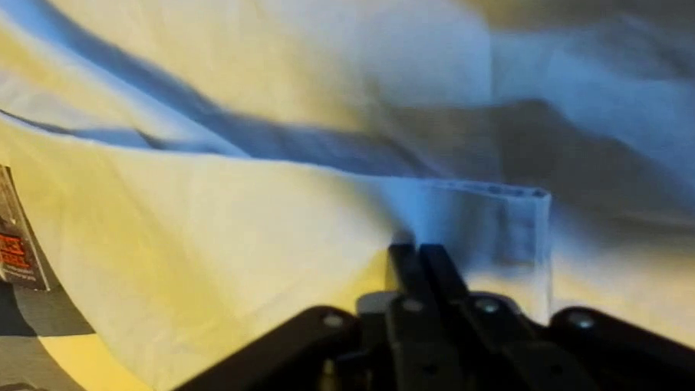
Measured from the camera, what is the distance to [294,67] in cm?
17.4

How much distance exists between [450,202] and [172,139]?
99 millimetres

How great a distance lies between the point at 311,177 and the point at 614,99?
0.272 ft

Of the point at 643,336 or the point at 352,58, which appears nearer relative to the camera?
the point at 643,336

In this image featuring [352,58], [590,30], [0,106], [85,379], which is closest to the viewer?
[590,30]

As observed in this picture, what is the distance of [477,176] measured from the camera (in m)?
0.163

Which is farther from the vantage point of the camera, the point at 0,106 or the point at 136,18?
the point at 0,106

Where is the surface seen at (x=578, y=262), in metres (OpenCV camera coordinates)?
(0.063, 0.019, 0.158)

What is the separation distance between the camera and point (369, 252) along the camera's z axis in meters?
0.174

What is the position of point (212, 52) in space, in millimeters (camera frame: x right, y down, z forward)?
(-45, -48, 188)

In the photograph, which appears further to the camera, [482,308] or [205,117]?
[205,117]

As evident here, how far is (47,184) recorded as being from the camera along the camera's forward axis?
27.4 cm

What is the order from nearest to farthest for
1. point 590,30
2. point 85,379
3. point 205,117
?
point 590,30, point 205,117, point 85,379

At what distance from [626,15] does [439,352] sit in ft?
0.288

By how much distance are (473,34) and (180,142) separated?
10.4 cm

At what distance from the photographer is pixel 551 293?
0.162 m

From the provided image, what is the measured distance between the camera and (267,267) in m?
0.189

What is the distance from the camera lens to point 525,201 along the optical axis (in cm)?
15.2

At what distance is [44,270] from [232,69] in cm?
25.9

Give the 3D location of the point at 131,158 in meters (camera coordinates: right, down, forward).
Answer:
(-0.076, -0.013, 0.194)

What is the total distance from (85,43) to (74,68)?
0.034ft

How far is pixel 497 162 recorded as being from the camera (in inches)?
6.26

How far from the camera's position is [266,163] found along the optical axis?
176 mm
